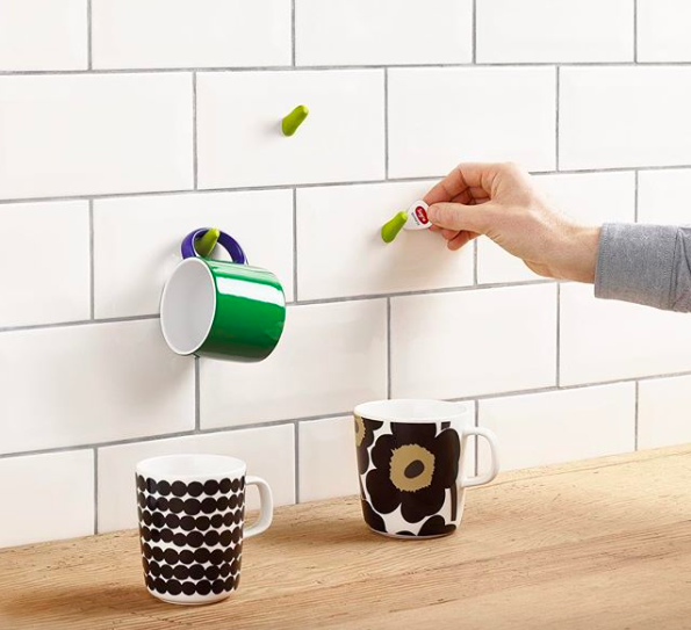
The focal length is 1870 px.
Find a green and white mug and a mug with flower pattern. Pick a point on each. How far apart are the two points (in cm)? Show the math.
Green and white mug: at (222, 305), depth ≈ 134.5 cm
Mug with flower pattern: at (416, 465), depth ≈ 139.3 cm
Offset across the image ≈ 18.5 cm
Depth offset = 139.3 - 134.5 = 4.8 cm
Total distance = sqrt(offset across the image^2 + depth offset^2) = sqrt(18.5^2 + 4.8^2) = 19.1 cm
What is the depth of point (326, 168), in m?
1.478
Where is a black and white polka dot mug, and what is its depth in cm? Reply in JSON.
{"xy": [195, 525], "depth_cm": 126.5}
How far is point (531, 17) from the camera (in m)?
1.565
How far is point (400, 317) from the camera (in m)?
1.525
